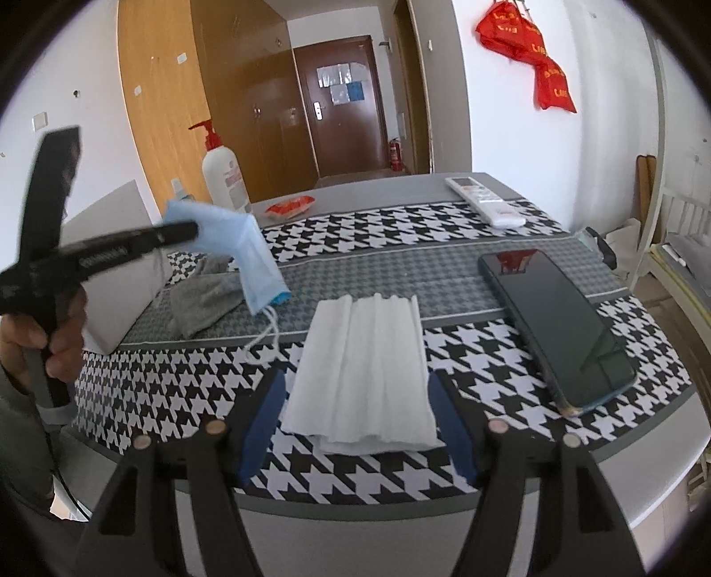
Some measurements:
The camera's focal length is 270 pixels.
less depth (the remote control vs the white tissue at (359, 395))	The white tissue.
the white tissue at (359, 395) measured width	0.084 m.
